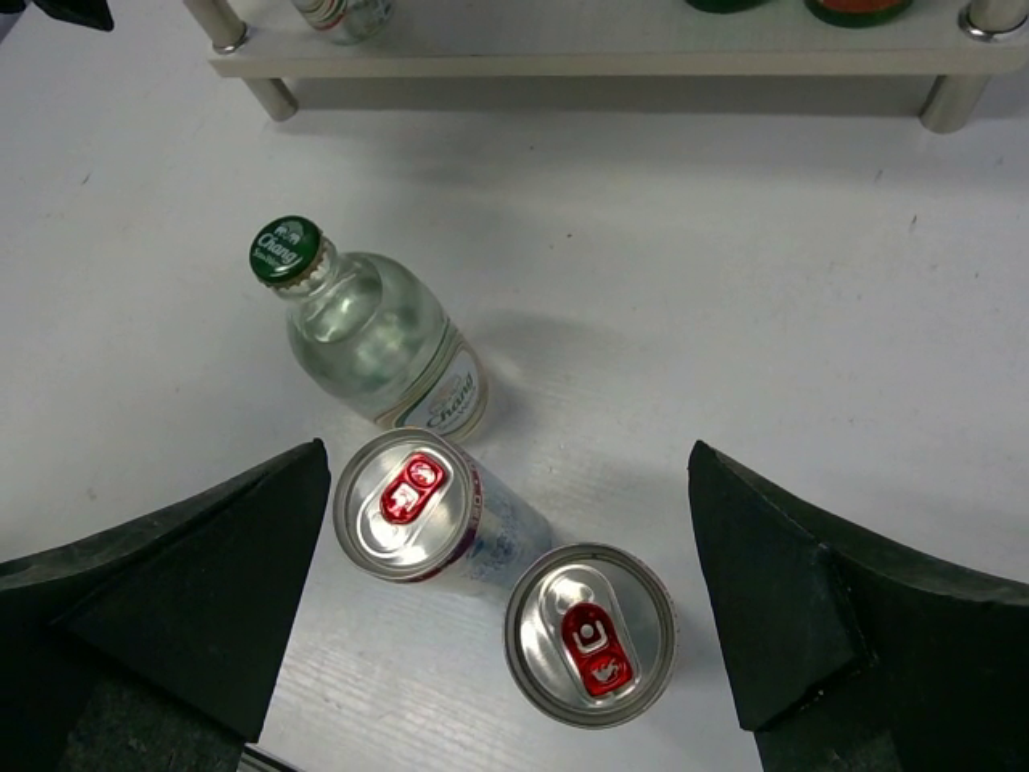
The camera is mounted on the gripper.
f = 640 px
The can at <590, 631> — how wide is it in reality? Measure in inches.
1.9 inches
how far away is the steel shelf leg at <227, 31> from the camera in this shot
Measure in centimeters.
42.3 centimeters
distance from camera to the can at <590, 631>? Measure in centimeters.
18.2 centimeters
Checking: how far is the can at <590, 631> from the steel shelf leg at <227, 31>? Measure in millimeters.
450 millimeters
